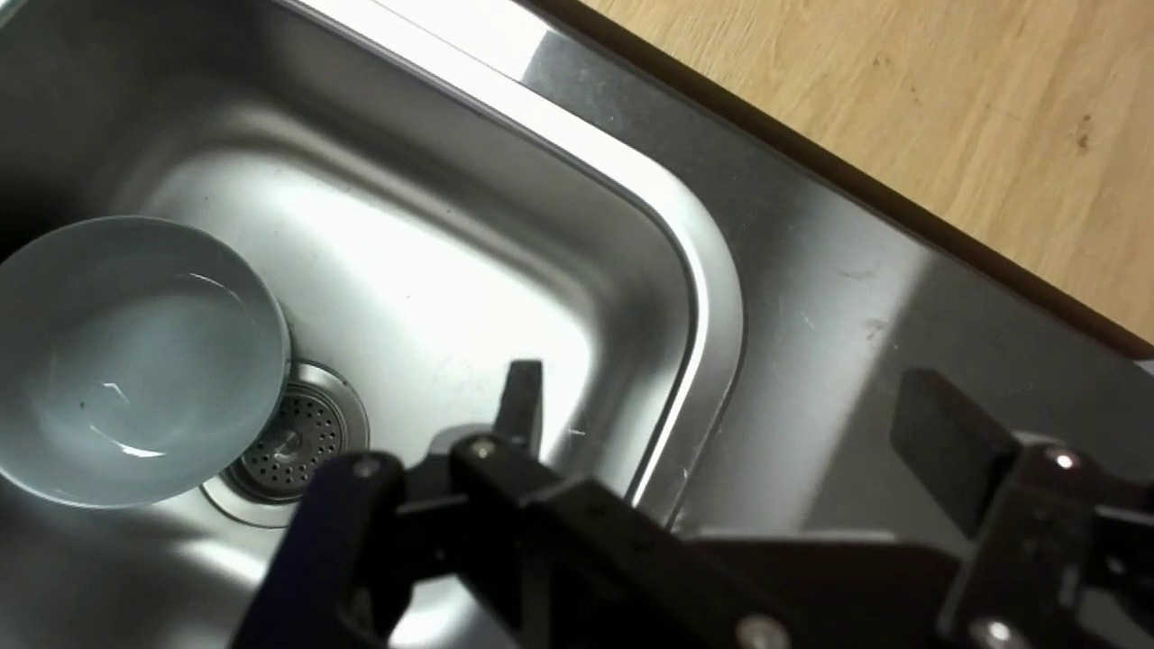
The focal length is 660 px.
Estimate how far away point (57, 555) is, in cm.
42.6
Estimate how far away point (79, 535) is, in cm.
43.6
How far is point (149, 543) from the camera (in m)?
0.451
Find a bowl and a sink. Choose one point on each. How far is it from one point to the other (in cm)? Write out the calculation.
Bowl: at (136, 361), depth ≈ 46.9 cm
Sink: at (717, 279), depth ≈ 39.3 cm
Difference across the image ≈ 39.9 cm
Depth difference = 46.9 - 39.3 = 7.6 cm
Straight-line distance = √(difference across the image² + depth difference²) = √(39.9² + 7.6²) = 40.6 cm
